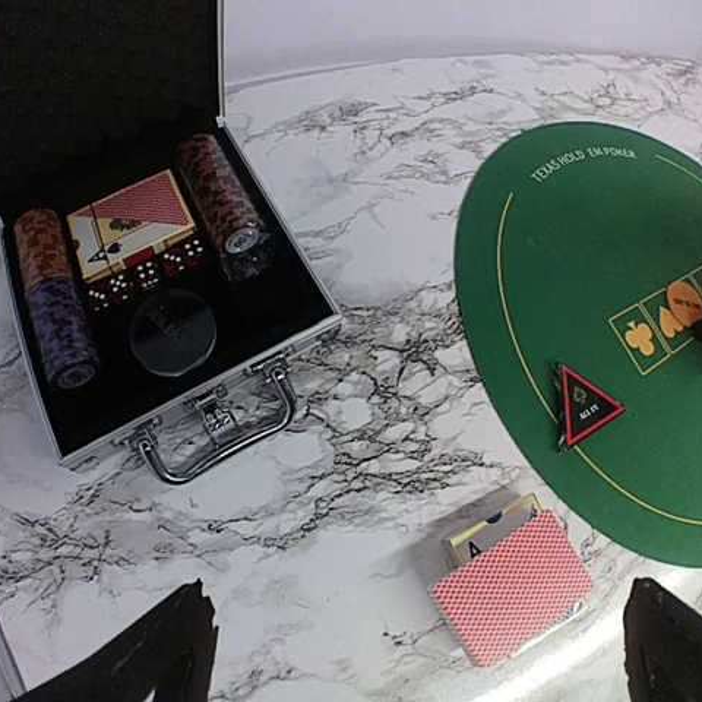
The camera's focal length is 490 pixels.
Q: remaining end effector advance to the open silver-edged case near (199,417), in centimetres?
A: Roughly 19.6 centimetres ahead of the tips.
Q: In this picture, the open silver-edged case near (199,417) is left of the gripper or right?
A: Hmm, left.
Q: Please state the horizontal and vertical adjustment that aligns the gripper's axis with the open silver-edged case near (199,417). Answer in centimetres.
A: Go 14.1 centimetres to the left and 7.2 centimetres down.
